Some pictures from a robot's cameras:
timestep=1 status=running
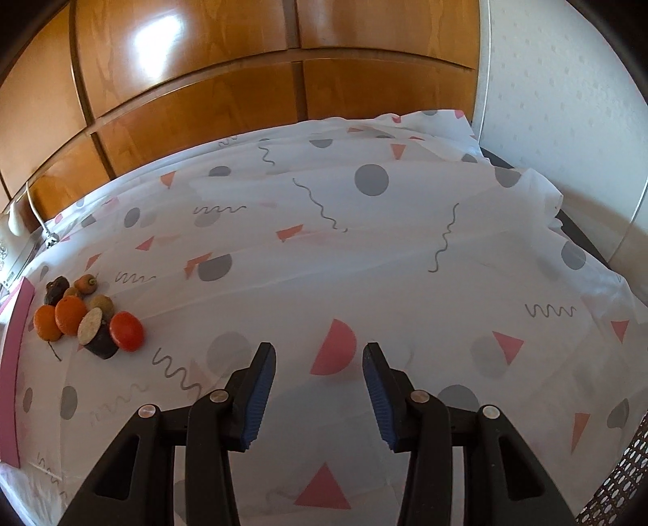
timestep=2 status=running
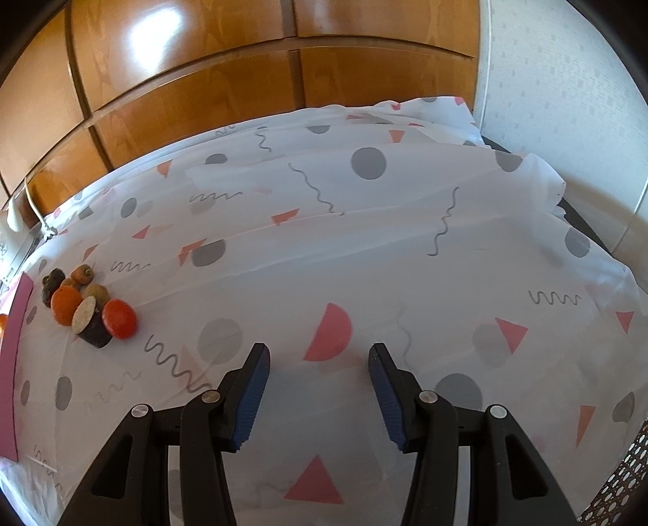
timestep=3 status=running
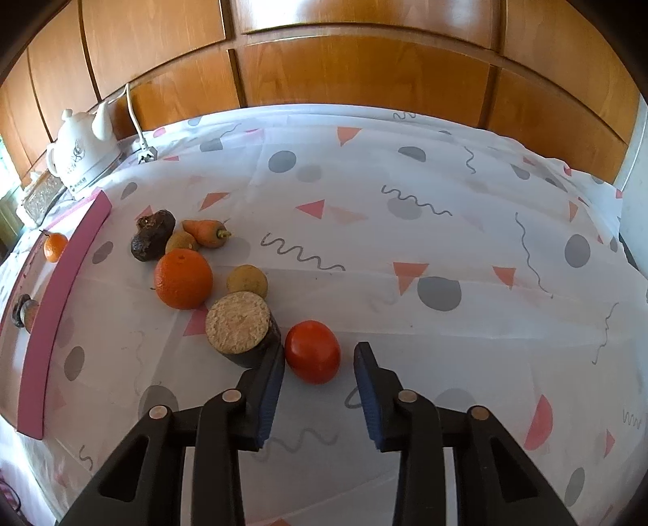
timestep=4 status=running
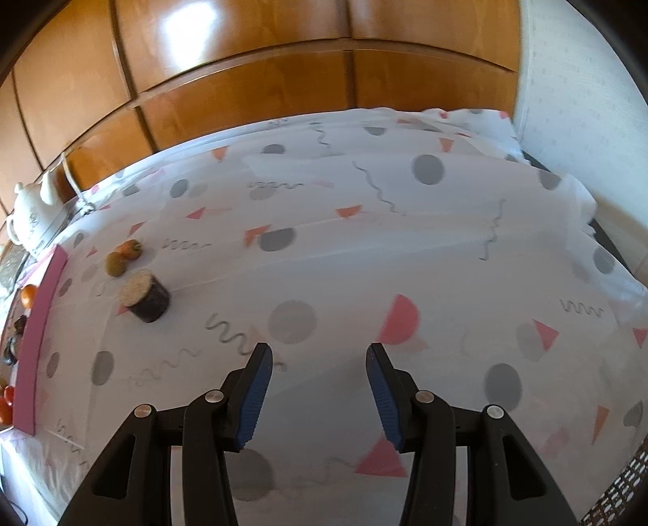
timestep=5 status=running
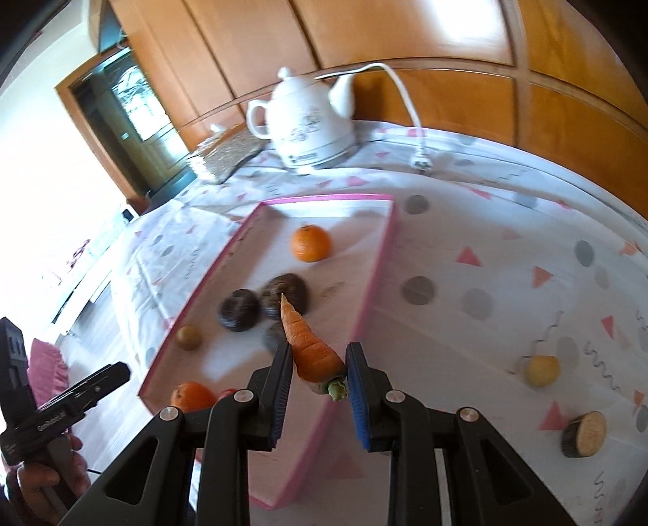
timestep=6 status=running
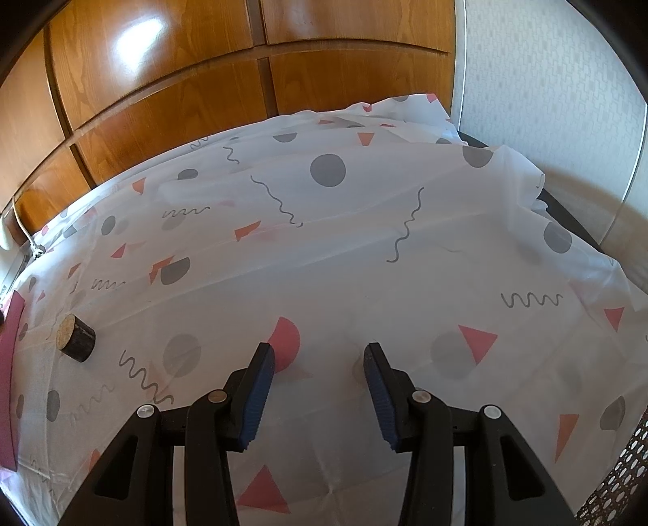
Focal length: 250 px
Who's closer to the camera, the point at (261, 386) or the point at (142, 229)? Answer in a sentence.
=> Between the point at (261, 386) and the point at (142, 229), the one that comes first in depth is the point at (261, 386).
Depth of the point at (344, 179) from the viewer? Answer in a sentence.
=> From where the picture was taken, the point at (344, 179) is about 200 mm away.
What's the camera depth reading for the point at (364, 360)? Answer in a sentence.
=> Seen from the camera, the point at (364, 360) lies at a depth of 114 mm.
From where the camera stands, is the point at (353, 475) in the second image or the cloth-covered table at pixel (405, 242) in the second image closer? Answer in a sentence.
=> Looking at the point at (353, 475) in the second image and the cloth-covered table at pixel (405, 242) in the second image, what sits nearer the lens is the point at (353, 475) in the second image.
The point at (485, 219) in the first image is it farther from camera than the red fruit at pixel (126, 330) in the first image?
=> Yep.
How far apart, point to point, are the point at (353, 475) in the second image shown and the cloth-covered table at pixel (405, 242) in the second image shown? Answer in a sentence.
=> As the crow flies, the point at (353, 475) in the second image shown to the cloth-covered table at pixel (405, 242) in the second image shown is 152 mm.
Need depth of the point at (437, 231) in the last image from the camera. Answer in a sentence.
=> The camera depth at the point at (437, 231) in the last image is 178 mm.
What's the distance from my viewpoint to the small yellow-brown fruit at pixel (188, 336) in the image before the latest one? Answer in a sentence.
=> The camera's distance to the small yellow-brown fruit at pixel (188, 336) in the image before the latest one comes out to 227 mm.
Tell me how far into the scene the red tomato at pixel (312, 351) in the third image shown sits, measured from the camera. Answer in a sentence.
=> The distance between the lens and the red tomato at pixel (312, 351) in the third image shown is 106 mm.
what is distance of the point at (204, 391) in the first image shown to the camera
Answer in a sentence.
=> The estimated depth of the point at (204, 391) in the first image shown from the camera is 126 mm.
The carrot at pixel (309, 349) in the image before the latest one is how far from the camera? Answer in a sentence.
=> The carrot at pixel (309, 349) in the image before the latest one has a depth from the camera of 114 mm.
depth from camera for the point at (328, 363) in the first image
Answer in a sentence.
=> Measured from the camera, the point at (328, 363) in the first image is 134 mm away.
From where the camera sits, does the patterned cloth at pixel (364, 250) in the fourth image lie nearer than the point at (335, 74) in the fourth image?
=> Yep.
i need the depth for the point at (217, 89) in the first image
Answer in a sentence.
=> The camera depth at the point at (217, 89) in the first image is 288 mm.
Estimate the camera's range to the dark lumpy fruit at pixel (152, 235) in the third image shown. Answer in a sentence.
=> The camera depth at the dark lumpy fruit at pixel (152, 235) in the third image shown is 151 mm.
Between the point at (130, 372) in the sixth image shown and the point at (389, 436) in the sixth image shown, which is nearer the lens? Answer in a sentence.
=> Of the point at (389, 436) in the sixth image shown and the point at (130, 372) in the sixth image shown, the camera is closer to the point at (389, 436) in the sixth image shown.
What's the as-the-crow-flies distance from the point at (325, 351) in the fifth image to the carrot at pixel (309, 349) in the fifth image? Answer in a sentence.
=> The real-world distance between the point at (325, 351) in the fifth image and the carrot at pixel (309, 349) in the fifth image is approximately 8 mm.
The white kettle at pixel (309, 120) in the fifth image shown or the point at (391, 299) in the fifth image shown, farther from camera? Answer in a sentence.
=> Measured from the camera, the farther of the white kettle at pixel (309, 120) in the fifth image shown and the point at (391, 299) in the fifth image shown is the white kettle at pixel (309, 120) in the fifth image shown.
